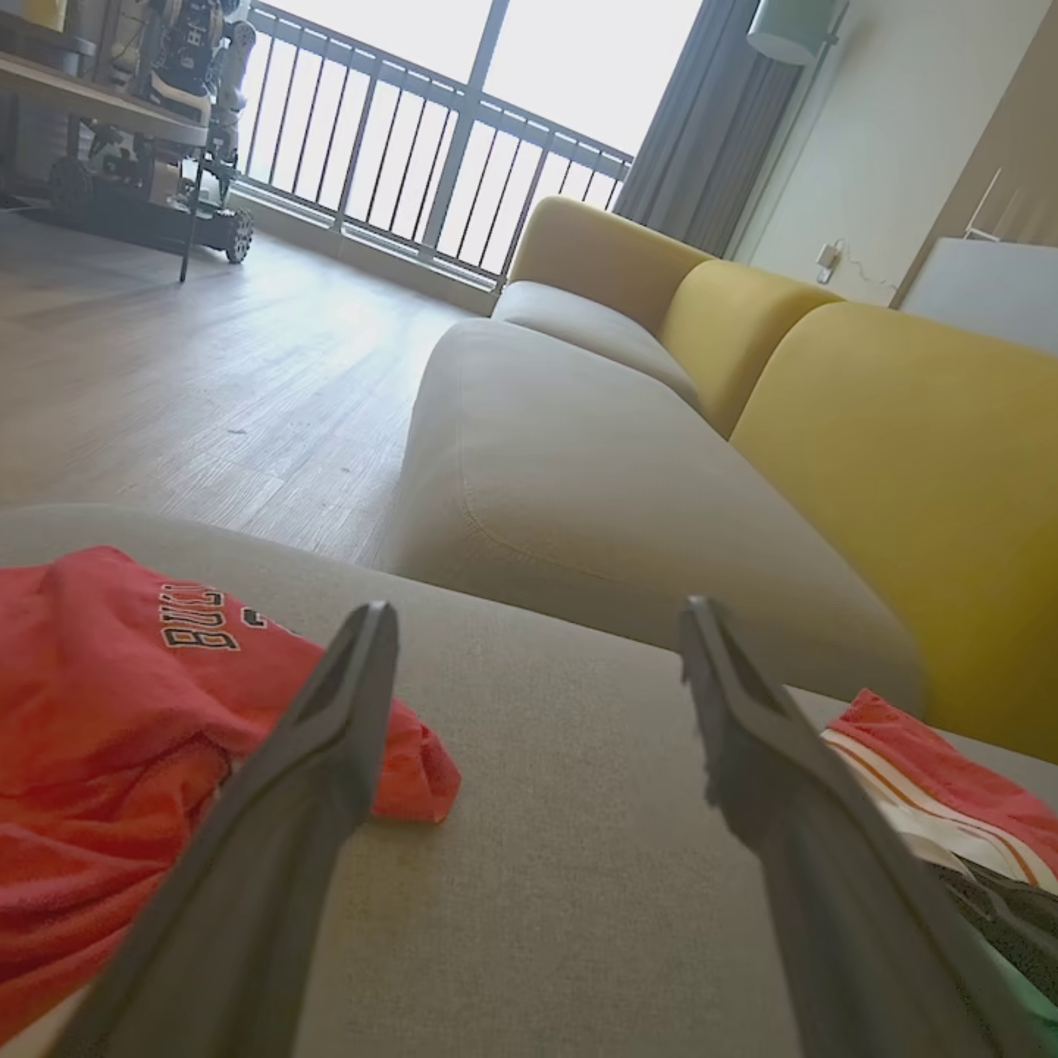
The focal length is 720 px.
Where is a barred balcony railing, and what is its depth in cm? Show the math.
Location: (419, 163)
Opposite edges: (380, 240), (446, 78)
Span in pixels = sqrt((446 - 380)^2 + (240 - 78)^2) = 175 px
Actual span: about 72.7 cm
Distance from the camera = focal length * actual span / span in pixels = 720 * 72.7 / 175 = 299.1 cm
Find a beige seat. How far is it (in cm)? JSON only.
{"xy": [588, 512], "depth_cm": 71.6}
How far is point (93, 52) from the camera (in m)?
2.11
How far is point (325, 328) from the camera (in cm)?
219.0
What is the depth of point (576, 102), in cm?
306.5
